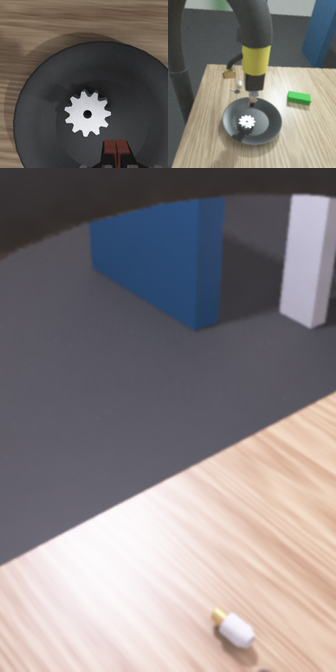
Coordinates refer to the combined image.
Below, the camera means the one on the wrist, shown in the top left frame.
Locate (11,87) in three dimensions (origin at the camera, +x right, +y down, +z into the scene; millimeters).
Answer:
(-95, 4, 217)

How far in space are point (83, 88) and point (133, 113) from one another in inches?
2.80

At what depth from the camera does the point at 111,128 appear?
20.2cm

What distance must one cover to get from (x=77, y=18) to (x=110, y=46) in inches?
2.33

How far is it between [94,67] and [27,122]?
106 mm

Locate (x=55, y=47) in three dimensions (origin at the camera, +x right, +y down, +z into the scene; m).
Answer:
(-0.035, -0.046, 0.204)

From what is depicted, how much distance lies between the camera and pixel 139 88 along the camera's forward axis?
0.619 feet

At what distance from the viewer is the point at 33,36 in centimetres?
20.6

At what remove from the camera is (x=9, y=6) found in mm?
206

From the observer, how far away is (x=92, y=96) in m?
0.182

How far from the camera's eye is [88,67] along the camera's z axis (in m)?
0.191

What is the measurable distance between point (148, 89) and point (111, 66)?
0.054 metres

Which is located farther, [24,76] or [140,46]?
[24,76]

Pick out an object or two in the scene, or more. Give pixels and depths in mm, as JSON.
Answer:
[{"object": "plate", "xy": [131, 101], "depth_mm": 195}, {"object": "gear", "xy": [85, 118], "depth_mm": 186}]

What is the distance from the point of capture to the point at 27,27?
0.675 ft

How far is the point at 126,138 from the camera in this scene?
20.1cm
